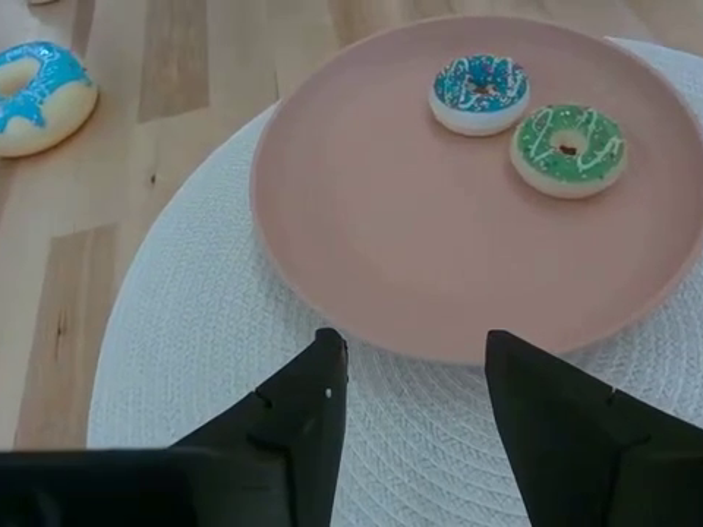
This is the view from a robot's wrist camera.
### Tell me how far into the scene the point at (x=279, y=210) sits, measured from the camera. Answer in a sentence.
The point at (x=279, y=210) is at a depth of 21.4 centimeters.

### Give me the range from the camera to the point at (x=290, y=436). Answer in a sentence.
From the lens, the point at (x=290, y=436) is about 6.1 centimeters away.

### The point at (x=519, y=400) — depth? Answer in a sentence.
The camera sees the point at (x=519, y=400) at a depth of 8.5 centimeters.

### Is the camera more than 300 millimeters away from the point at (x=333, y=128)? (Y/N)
N

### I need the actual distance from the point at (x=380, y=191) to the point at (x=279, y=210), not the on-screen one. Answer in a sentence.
The distance from the point at (x=380, y=191) to the point at (x=279, y=210) is 5.0 centimeters.

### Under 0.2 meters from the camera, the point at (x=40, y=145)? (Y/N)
N

